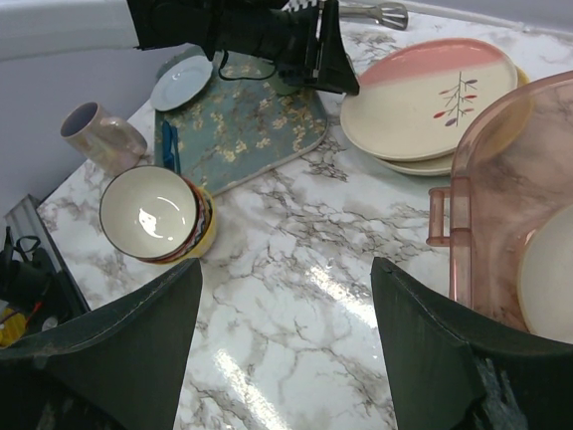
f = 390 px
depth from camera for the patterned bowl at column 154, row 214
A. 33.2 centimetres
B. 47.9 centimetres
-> B
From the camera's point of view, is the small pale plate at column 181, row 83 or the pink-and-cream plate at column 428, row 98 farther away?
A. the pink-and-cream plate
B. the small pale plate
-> B
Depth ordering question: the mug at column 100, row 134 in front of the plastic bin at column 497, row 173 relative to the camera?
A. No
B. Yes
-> A
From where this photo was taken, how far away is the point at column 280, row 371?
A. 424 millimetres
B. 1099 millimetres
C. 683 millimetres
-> A
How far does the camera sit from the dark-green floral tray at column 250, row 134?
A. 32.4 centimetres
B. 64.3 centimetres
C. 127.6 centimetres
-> B
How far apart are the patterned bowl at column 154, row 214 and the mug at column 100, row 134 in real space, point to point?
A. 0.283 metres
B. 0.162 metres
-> A
